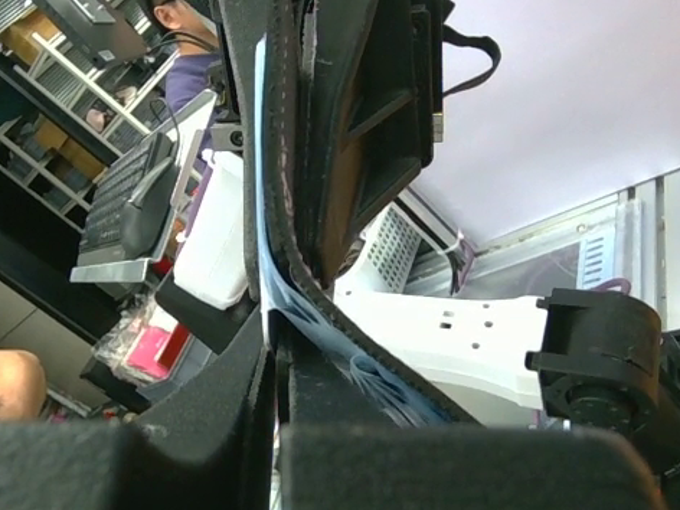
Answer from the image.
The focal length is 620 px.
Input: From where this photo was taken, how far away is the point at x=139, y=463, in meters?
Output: 0.038m.
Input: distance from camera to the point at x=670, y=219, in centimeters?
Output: The depth is 61.6cm.
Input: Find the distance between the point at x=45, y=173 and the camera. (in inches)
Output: It's about 176.8in away.
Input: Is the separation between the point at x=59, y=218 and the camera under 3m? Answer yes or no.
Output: no
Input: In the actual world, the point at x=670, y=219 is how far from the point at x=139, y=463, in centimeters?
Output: Around 66.9cm, point to point.
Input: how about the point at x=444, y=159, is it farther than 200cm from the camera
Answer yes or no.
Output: no
